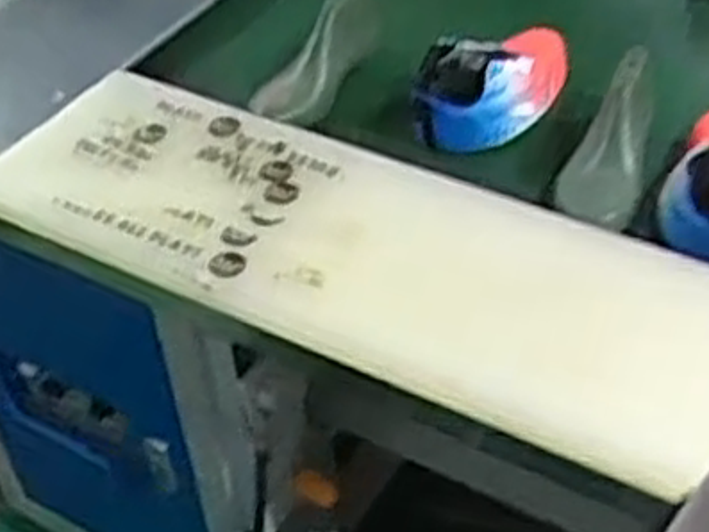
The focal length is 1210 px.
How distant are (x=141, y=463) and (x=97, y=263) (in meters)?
0.39

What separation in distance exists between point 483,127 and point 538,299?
29.4 centimetres

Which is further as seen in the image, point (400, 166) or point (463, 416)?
point (400, 166)

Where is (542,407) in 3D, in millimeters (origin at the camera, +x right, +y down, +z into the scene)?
(156, 118, 1005)

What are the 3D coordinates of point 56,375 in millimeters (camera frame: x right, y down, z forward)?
(-360, 133, 1479)

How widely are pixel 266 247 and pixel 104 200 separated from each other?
0.20m

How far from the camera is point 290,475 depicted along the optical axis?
134.1cm

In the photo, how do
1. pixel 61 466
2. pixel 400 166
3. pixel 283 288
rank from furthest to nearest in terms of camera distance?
pixel 61 466 → pixel 400 166 → pixel 283 288

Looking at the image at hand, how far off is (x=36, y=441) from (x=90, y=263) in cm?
53.2

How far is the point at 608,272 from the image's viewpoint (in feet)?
3.57

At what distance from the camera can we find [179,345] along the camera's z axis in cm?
122.5

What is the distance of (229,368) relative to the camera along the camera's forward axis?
1.22m

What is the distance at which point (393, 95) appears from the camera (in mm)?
1296

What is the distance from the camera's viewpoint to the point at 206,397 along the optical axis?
1262 millimetres

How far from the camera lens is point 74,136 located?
51.17 inches

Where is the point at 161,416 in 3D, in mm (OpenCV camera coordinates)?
(-214, 168, 1355)

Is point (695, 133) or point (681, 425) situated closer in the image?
point (681, 425)

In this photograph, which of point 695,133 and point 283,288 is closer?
point 283,288

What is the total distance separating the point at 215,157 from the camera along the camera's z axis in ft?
4.14

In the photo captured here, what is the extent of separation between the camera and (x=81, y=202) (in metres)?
1.23

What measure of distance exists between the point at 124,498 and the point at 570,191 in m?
0.74

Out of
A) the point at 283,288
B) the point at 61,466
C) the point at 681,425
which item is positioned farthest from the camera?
the point at 61,466

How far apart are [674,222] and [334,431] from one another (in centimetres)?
48.0
